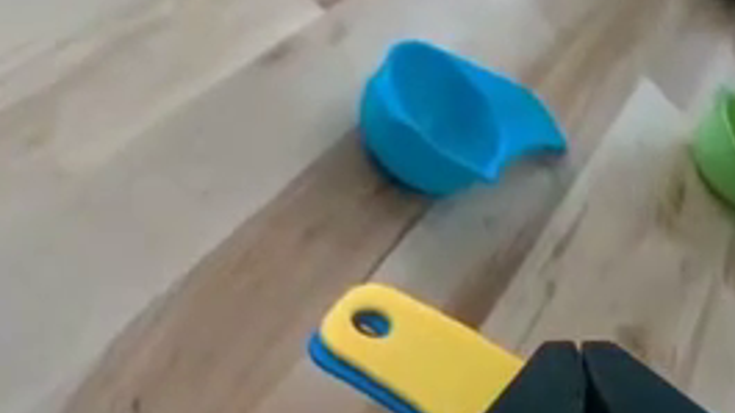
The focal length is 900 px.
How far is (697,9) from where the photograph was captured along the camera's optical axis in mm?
613

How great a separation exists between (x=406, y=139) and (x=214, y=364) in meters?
0.11

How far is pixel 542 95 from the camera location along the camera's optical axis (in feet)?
1.47

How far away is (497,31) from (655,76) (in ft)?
0.41

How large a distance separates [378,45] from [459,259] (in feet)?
0.35

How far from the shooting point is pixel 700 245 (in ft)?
1.47

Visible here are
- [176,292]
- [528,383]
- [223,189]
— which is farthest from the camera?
[223,189]

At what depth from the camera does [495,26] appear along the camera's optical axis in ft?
1.50

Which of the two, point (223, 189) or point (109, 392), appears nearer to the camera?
point (109, 392)

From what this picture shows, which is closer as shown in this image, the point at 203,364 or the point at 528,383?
the point at 528,383

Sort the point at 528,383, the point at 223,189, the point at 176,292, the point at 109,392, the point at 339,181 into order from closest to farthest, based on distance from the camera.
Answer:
1. the point at 528,383
2. the point at 109,392
3. the point at 176,292
4. the point at 223,189
5. the point at 339,181

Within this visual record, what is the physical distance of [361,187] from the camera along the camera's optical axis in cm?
34.6

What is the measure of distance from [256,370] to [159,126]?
0.09 meters

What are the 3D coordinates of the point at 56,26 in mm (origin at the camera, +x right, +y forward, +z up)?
(-100, 316, 59)

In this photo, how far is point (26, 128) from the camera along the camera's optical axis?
0.944 feet

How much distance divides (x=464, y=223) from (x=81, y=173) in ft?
0.48

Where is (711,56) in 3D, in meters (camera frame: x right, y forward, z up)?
(0.233, 0.584, 0.102)

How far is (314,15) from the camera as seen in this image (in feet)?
1.27

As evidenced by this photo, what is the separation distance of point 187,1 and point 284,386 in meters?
0.16

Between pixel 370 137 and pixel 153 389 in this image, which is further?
pixel 370 137

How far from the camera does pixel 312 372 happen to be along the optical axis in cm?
29.0

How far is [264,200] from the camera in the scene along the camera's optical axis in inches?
12.54

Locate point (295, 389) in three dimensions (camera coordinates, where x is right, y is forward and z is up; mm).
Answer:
(-21, 284, -57)
